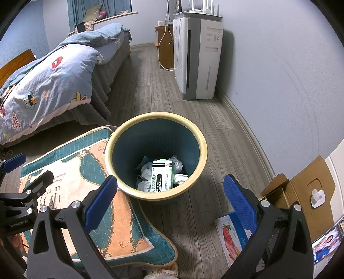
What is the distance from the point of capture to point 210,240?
37.5 cm

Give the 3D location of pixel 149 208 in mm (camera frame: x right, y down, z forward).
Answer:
(-82, 267, 467)

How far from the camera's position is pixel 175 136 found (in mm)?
434

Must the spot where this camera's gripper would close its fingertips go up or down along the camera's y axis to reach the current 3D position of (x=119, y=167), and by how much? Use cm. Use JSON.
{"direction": "down", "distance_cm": 3.8}

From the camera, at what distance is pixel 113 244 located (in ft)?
0.646

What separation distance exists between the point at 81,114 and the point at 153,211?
0.567m

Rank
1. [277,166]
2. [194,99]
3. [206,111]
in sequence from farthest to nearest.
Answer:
[194,99], [206,111], [277,166]

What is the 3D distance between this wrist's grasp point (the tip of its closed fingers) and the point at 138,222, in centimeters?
21.0

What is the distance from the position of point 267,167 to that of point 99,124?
2.935 ft

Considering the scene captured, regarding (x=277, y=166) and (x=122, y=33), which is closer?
(x=277, y=166)

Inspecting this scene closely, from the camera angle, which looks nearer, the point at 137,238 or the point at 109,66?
the point at 137,238

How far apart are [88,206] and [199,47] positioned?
32.12 inches

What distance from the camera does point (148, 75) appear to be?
119.8cm

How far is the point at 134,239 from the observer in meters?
0.210

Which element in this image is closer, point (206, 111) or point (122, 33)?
point (206, 111)

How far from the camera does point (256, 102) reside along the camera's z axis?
52.0 cm

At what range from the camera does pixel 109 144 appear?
1.070 feet

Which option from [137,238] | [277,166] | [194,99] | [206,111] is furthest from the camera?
[194,99]

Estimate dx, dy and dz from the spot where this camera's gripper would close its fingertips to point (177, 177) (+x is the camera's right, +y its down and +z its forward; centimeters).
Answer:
(2.4, 8.4, 29.0)

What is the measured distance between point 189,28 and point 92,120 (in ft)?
2.366

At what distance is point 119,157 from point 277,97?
2.023 ft

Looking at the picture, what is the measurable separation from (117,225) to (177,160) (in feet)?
1.010

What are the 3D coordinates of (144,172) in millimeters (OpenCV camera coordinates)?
(-92, 111, 449)

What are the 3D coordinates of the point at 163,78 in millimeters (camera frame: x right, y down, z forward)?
(-63, -568, 1129)

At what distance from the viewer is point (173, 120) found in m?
0.397

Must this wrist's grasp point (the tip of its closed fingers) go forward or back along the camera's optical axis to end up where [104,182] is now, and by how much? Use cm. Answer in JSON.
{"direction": "back", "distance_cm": 3.7}

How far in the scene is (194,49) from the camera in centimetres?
61.3
